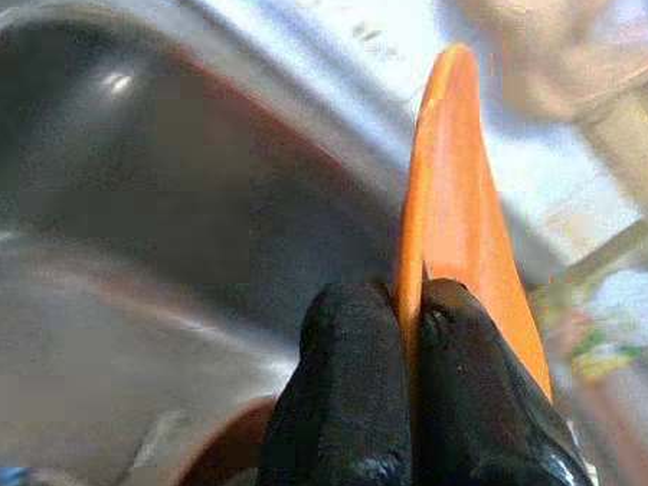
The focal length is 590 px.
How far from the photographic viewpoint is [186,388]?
33.1 centimetres

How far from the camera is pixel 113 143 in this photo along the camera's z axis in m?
0.268

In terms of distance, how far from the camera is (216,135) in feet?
0.981

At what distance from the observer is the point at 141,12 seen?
26.7 centimetres

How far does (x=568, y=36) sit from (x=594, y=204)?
0.186 metres

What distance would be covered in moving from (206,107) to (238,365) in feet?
0.536

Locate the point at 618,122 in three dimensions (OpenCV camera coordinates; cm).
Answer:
(24.2, -9.8, 47.3)

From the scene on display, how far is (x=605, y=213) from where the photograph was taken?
529mm

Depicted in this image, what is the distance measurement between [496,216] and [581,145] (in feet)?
1.192

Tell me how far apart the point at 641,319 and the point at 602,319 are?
0.027 metres

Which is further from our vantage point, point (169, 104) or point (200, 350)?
point (200, 350)

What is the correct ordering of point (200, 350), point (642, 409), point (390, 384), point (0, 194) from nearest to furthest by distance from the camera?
point (390, 384) < point (0, 194) < point (200, 350) < point (642, 409)

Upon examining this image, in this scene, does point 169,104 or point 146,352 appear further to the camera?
point 146,352

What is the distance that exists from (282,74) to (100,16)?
119 mm

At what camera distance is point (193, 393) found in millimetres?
332

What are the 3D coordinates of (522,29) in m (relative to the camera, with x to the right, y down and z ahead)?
(0.129, -0.139, 0.380)

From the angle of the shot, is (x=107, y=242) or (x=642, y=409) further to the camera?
(x=642, y=409)

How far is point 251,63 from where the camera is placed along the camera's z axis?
1.067 ft

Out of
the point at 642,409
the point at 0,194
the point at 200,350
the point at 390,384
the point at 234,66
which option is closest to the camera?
the point at 390,384

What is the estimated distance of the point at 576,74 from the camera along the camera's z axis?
15.96 inches

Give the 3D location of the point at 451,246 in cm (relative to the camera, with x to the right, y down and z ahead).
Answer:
(2.9, 0.1, 13.2)

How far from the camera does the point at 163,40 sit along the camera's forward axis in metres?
0.264
